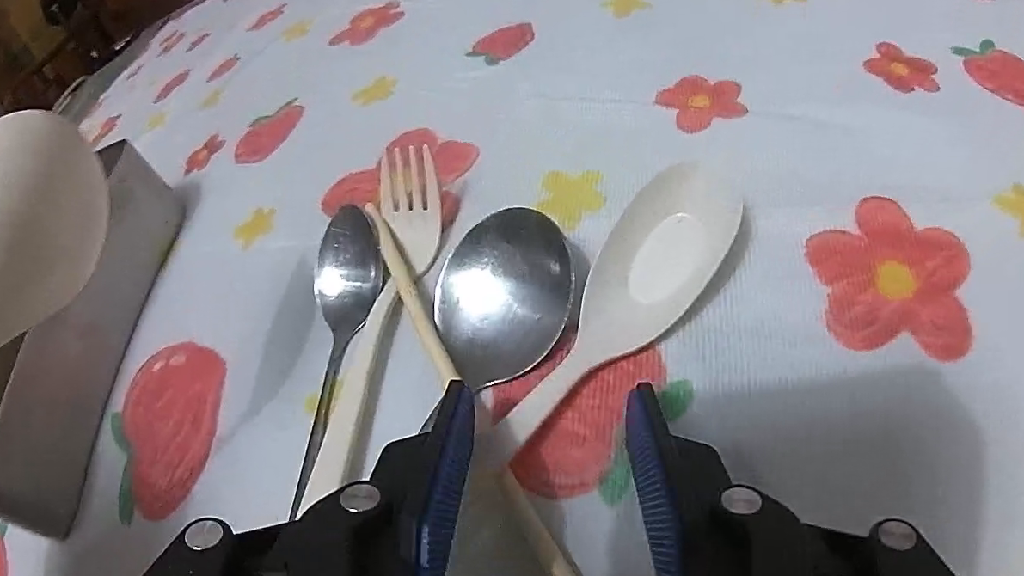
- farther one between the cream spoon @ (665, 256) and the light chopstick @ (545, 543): cream spoon
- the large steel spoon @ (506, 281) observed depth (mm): 141
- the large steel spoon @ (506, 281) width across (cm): 4.4
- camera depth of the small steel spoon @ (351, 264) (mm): 167
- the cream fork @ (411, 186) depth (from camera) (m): 0.189
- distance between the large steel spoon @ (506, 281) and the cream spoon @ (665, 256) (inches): 1.8
